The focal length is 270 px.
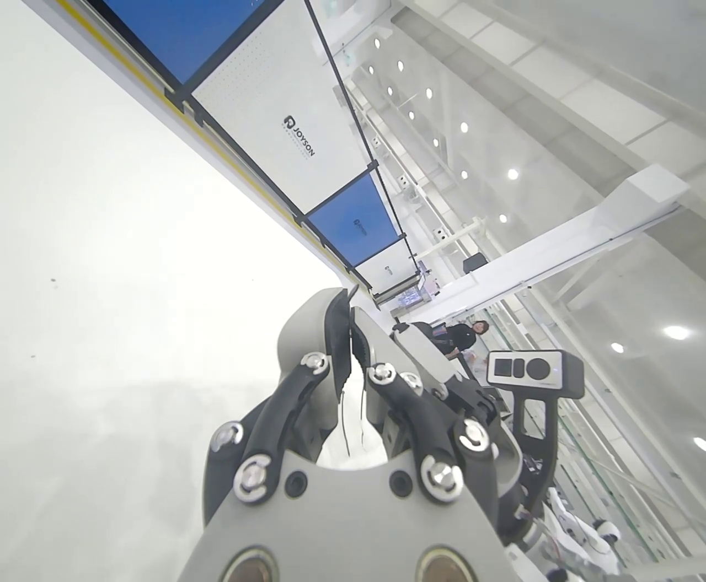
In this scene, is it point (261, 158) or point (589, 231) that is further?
point (589, 231)

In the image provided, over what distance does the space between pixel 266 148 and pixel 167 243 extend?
7.310ft

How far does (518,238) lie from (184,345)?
5208 mm

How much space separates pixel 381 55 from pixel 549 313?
230.52 inches

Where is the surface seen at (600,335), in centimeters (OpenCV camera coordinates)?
(375.9, 39.3, 359.9)

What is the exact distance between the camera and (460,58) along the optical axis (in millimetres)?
3719

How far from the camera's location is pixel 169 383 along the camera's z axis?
0.595 ft

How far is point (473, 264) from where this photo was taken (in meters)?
4.340

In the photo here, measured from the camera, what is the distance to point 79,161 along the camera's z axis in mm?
196

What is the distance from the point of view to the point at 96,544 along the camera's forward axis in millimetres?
107

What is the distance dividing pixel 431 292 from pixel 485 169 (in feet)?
7.422

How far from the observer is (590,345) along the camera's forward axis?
3.884m

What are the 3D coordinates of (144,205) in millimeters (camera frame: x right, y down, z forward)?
(-194, -99, 238)

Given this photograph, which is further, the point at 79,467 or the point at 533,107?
the point at 533,107

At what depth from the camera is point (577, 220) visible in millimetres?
2783

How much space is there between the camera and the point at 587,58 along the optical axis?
233.4 centimetres

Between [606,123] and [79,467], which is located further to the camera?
[606,123]

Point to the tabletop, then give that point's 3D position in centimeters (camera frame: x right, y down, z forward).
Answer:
[109,219], at (-19.2, -7.2, 19.9)
